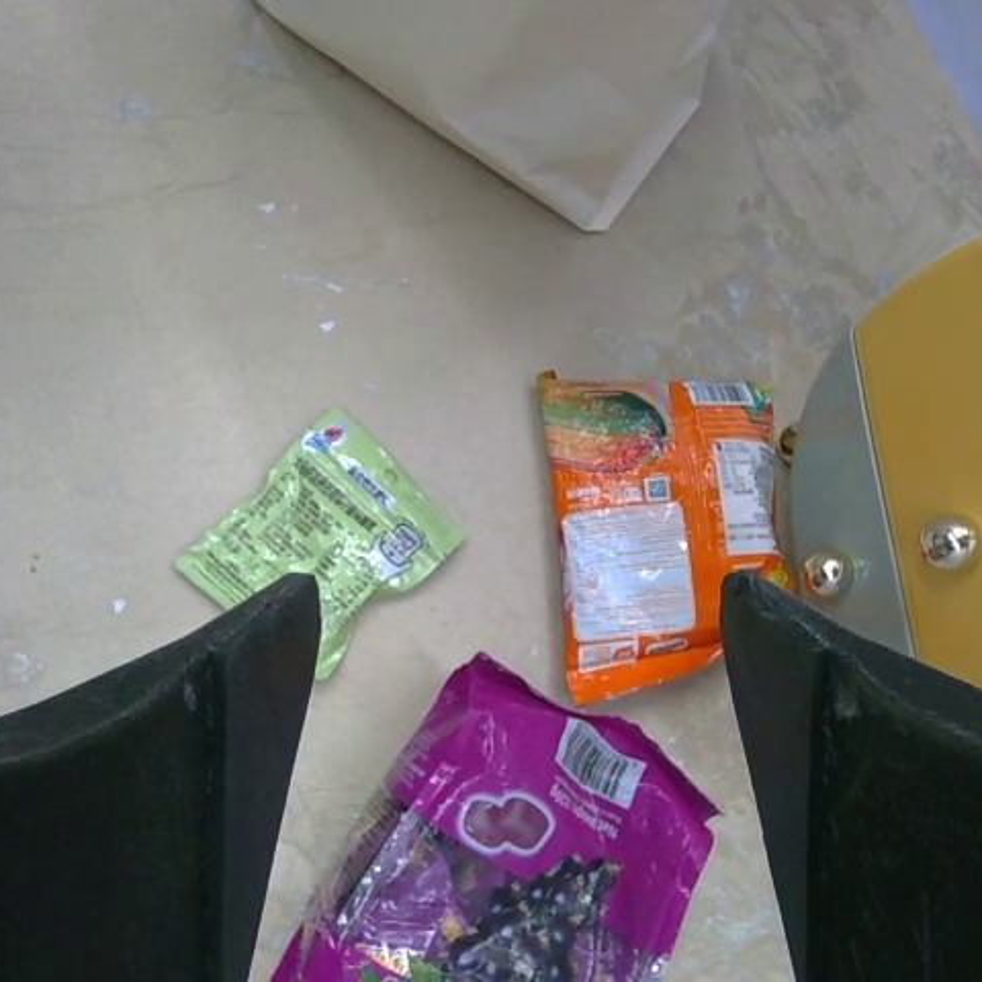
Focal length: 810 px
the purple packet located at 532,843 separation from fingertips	20.1 cm
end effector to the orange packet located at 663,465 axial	18.1 cm
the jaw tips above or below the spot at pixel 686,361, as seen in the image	below
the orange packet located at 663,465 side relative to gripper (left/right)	right
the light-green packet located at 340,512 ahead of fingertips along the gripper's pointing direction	15.0 cm
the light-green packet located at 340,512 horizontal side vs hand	left
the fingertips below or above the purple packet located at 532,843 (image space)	above
